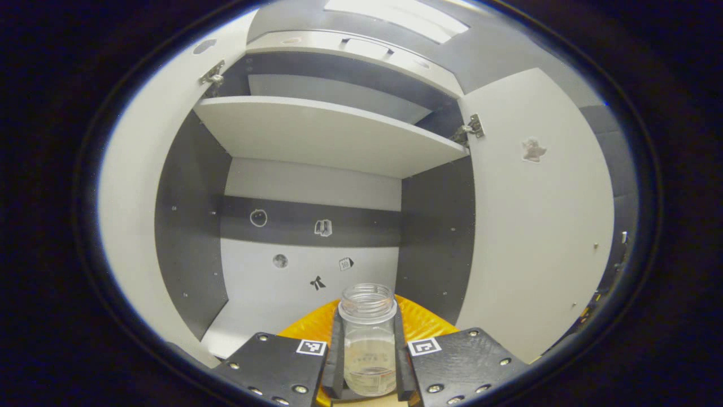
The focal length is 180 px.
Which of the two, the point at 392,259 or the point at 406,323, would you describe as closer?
the point at 406,323

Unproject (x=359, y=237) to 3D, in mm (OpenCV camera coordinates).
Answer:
(-4, 93, 478)

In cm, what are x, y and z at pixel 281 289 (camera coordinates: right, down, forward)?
(-20.4, 23.9, 38.9)

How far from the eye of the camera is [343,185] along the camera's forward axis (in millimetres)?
476

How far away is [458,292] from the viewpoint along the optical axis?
0.924ft

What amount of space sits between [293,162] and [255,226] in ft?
0.681

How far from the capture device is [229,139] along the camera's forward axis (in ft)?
0.851

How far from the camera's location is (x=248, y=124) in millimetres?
221

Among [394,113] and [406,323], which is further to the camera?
[394,113]

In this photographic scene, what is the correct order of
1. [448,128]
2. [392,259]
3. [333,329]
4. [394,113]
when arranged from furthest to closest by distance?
[392,259], [394,113], [448,128], [333,329]

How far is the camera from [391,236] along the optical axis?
51.3 cm

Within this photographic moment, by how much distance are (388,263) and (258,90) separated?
2.091 feet

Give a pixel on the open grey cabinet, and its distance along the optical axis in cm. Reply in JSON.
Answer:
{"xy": [316, 186], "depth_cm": 44.9}

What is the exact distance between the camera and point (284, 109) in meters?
0.199

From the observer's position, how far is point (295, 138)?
290mm

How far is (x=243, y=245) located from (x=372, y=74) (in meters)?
0.523

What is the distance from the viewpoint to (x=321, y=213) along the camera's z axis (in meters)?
0.447

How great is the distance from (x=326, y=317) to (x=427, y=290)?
1.212 ft
